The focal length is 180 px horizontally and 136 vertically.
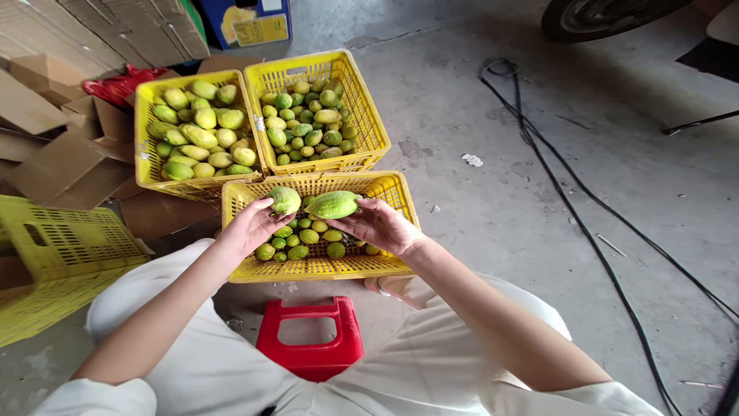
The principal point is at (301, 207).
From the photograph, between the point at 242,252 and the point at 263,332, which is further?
the point at 263,332

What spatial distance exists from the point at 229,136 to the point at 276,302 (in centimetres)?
76.0

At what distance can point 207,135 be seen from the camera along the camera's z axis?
0.52 meters

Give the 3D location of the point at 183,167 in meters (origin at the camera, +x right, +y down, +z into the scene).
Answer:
(-0.332, -0.151, 0.504)

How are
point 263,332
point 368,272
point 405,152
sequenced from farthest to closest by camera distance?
point 405,152 → point 263,332 → point 368,272

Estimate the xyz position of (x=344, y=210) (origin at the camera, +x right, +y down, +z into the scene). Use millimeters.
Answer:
(58, 4, 246)

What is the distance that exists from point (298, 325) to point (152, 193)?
0.94m

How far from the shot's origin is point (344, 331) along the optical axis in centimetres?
46.8

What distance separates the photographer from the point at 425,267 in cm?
22.7

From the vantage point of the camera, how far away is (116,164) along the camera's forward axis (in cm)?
67.8

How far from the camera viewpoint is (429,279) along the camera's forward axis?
22.8 centimetres

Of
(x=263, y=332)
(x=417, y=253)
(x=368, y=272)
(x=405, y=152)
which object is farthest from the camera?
(x=405, y=152)

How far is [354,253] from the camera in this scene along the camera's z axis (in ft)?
2.19

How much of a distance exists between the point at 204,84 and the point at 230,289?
3.083 feet

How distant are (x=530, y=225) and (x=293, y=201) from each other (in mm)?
1007

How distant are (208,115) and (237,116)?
85mm

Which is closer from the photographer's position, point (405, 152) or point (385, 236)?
point (385, 236)

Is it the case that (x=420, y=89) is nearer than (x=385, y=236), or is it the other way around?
(x=385, y=236)

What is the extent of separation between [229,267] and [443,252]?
0.28 metres

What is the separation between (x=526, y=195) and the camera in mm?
722

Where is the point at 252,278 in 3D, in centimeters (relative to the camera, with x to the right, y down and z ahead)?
(-12.2, 22.5, 43.7)

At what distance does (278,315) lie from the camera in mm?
566

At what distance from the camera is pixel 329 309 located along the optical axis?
567 millimetres
